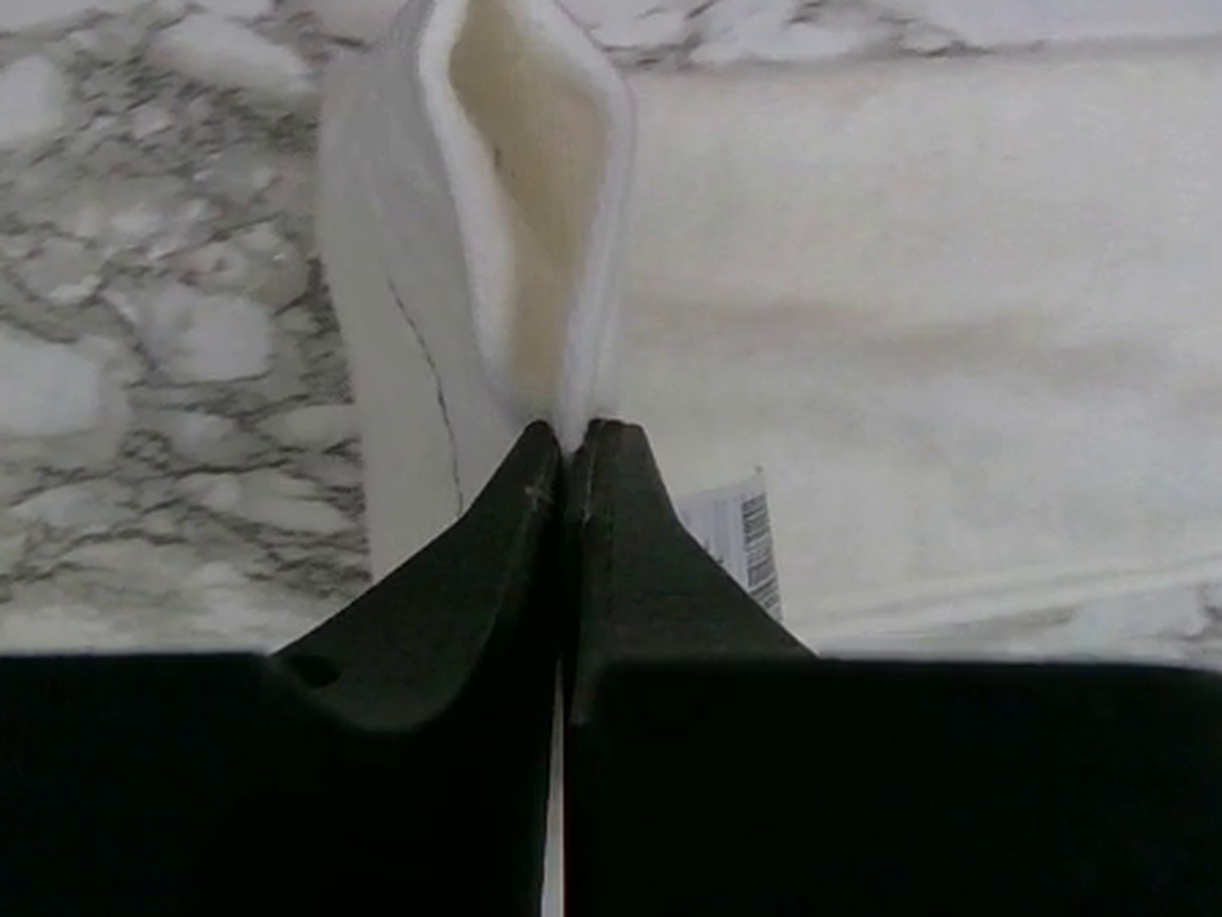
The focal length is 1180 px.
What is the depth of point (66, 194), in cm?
27.5
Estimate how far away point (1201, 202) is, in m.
0.331
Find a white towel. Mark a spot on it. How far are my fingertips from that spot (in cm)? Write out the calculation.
Where the fingertips would meet: at (576, 447), depth: about 14.9 cm
White towel: at (1084, 306), depth: about 32.3 cm
Forward = object depth - fingertip depth = 32.3 - 14.9 = 17.4 cm
Right of the fingertips: about 13.1 cm
Down from the fingertips: about -1.7 cm
Total distance = sqrt(forward^2 + right^2 + down^2) = sqrt(17.4^2 + 13.1^2 + (-1.7)^2) = 21.8 cm
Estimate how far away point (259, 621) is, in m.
0.289
